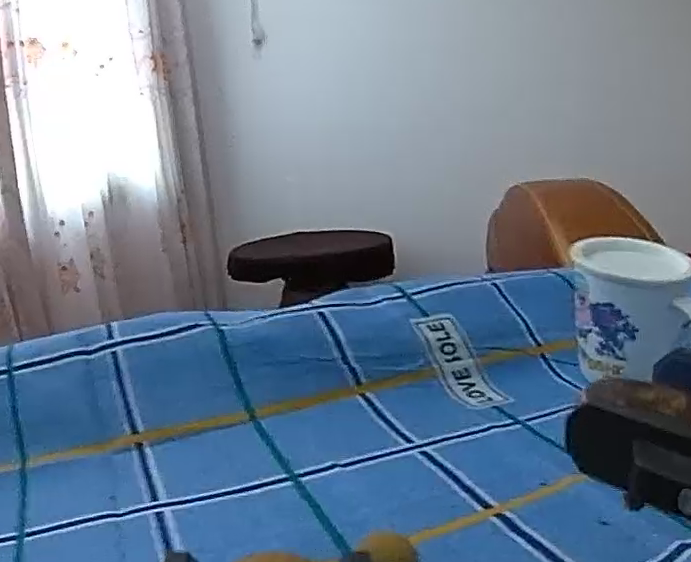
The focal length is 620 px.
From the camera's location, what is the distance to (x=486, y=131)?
2435 millimetres

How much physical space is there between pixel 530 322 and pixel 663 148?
2290 mm

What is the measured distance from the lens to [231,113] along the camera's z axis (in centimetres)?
256.1

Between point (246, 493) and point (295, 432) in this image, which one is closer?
point (246, 493)

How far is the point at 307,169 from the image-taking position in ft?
8.45

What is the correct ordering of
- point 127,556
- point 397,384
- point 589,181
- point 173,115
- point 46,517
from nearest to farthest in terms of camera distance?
point 127,556
point 46,517
point 397,384
point 589,181
point 173,115

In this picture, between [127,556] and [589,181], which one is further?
[589,181]

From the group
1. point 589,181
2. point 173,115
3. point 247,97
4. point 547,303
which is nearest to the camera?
point 547,303

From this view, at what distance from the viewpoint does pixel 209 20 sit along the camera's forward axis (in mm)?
2481

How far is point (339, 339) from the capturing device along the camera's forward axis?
0.43m

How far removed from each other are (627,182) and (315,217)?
4.400 ft

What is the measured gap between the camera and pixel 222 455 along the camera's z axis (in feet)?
1.15

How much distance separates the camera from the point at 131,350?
1.334ft

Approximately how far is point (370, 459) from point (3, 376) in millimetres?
261

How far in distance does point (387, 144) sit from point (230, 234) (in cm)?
78.0

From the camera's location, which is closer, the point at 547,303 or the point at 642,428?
the point at 642,428

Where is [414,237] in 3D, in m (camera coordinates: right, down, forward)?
(0.289, -0.187, 2.559)

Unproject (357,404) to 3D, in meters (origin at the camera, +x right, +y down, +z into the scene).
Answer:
(0.008, 0.082, 0.403)

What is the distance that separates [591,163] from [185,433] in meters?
2.39

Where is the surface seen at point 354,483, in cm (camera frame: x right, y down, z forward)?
(0.6, 10.8, 31.5)

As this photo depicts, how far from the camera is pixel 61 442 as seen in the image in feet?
1.17

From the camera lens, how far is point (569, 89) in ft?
7.68

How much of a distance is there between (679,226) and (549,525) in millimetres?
2530
